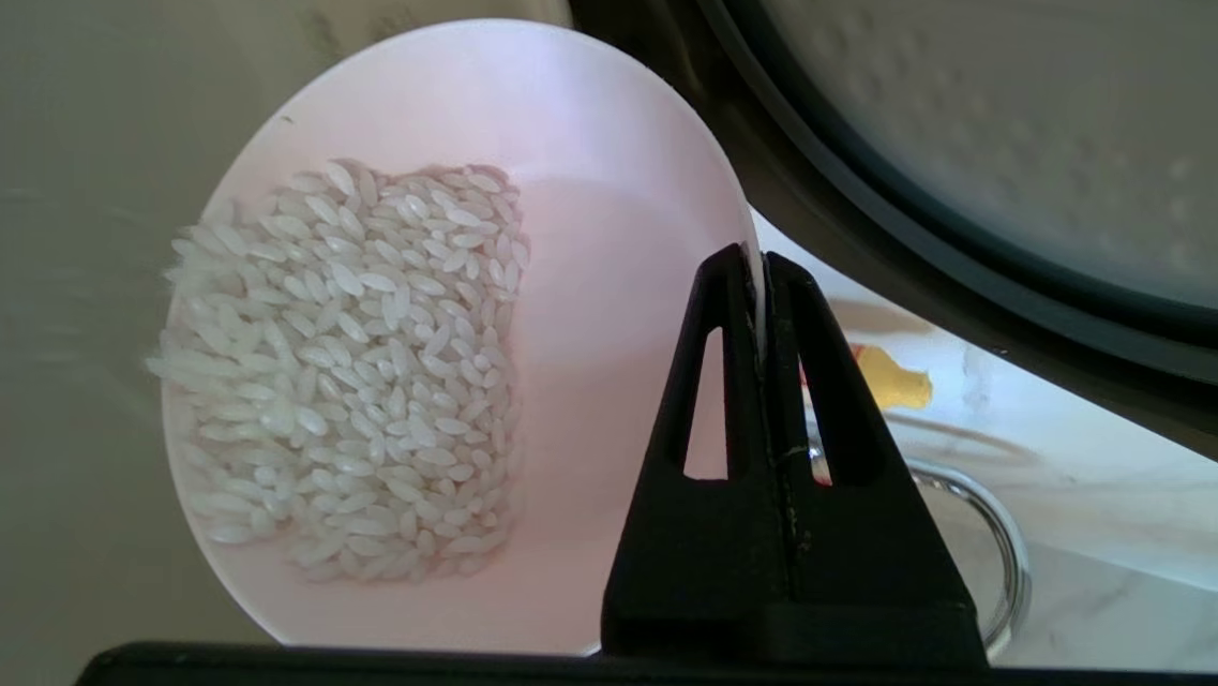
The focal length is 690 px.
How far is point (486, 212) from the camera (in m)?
0.180
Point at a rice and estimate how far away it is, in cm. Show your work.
Pixel: (330, 362)
Endpoints: (325, 580), (344, 161)
Apparent span = sqrt((344 - 325)^2 + (580 - 161)^2) = 419 px
Real span: about 9.9 cm
Depth = focal length * real span / apparent span = 690 * 9.9 / 419 = 16.3 cm
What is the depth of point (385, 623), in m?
0.154
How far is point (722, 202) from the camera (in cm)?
14.7
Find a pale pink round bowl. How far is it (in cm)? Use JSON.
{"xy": [511, 94], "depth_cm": 16.5}
